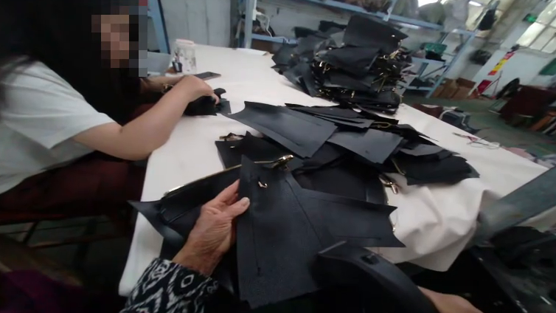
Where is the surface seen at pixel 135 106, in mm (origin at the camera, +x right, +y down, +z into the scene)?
(-404, -185, 713)

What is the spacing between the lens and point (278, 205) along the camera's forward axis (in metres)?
0.355

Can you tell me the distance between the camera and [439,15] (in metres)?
3.525

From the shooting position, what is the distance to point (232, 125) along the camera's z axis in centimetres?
72.5

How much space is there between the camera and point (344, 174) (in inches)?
19.67

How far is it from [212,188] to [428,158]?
1.599ft

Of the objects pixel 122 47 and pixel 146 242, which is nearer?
pixel 146 242

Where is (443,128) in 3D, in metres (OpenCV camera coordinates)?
(0.765, -0.174, 1.013)

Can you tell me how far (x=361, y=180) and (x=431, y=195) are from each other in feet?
0.571

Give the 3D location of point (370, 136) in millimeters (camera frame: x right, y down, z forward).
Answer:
(224, -64, 545)

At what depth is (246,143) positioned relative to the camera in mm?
610

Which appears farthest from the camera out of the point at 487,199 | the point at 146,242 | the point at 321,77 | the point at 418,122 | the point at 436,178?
the point at 321,77

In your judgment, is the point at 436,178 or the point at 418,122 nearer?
the point at 436,178

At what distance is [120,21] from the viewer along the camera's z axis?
65.7 cm

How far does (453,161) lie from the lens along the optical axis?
1.872 feet

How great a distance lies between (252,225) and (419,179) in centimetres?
41.5

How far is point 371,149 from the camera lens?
0.507m

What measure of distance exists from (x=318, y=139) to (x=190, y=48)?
0.986 meters

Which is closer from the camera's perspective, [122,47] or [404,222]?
[404,222]

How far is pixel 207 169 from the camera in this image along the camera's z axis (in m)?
0.512

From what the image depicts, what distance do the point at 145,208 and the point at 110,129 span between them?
0.311 meters

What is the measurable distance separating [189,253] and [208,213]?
6.6cm

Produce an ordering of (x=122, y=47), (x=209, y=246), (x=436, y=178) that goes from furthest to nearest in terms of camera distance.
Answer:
1. (x=122, y=47)
2. (x=436, y=178)
3. (x=209, y=246)
